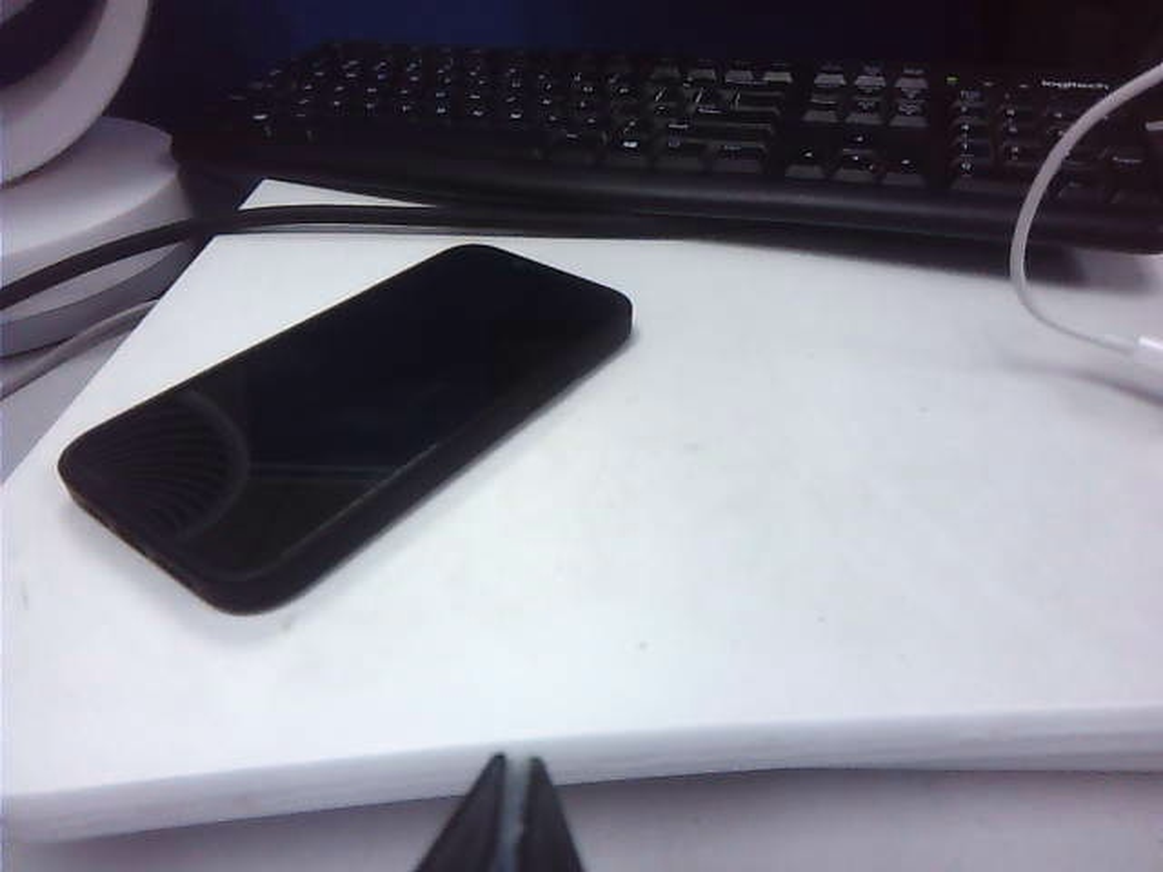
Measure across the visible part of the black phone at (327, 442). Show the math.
True size ≈ 16.7 cm
Edges: (131, 544), (615, 293)
Apparent size = √((615 − 131)² + (544 − 293)²) = 545 px
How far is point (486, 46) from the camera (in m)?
0.468
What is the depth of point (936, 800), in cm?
18.2
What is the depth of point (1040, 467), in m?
0.236
